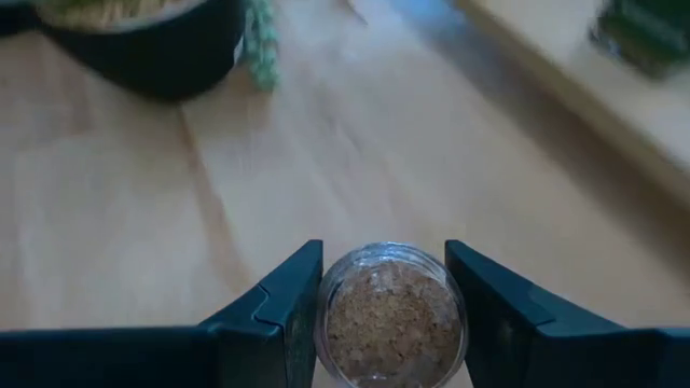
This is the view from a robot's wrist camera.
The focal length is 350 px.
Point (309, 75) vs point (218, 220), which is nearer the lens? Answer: point (218, 220)
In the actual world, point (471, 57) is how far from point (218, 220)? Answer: 177 mm
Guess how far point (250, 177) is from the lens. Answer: 176 mm
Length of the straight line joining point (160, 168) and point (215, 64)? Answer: 61 mm
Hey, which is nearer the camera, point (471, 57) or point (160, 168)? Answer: point (160, 168)
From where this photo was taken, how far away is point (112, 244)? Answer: 158 mm
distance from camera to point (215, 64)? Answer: 181 mm
